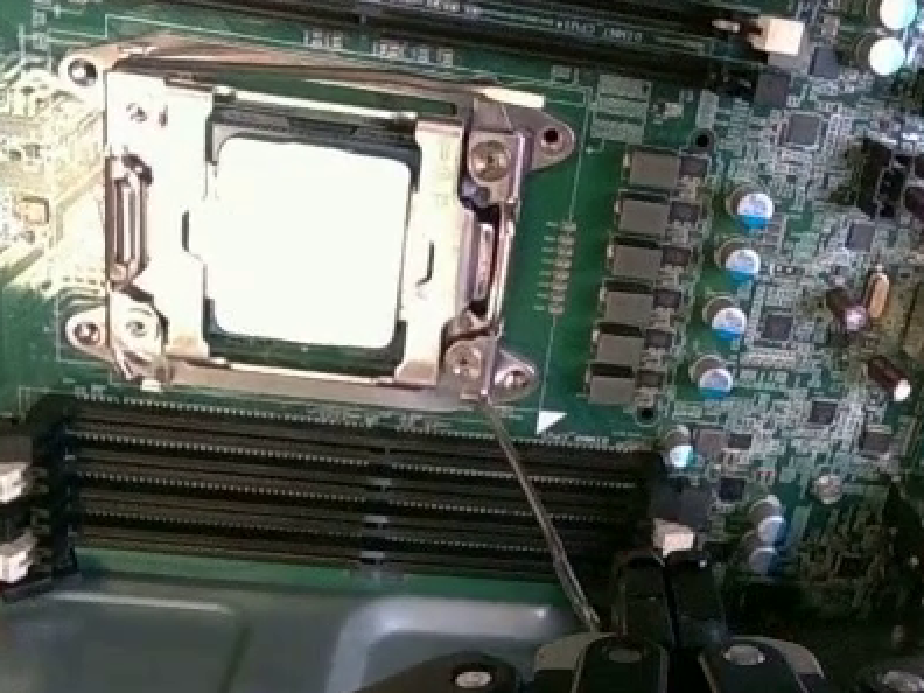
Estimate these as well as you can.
<question>Depth to the motherboard near (824, 232), please. Roughly is fine. Write "not visible" for anything that's not in the picture.</question>
<answer>That's 8 inches.</answer>
<question>Give a pixel on the cpu, and its distance along the optical axis in inches. Write "not visible" for anything that's not in the picture.</question>
<answer>(306, 239), 7 inches</answer>
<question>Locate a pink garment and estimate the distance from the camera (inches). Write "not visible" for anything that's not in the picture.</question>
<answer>not visible</answer>
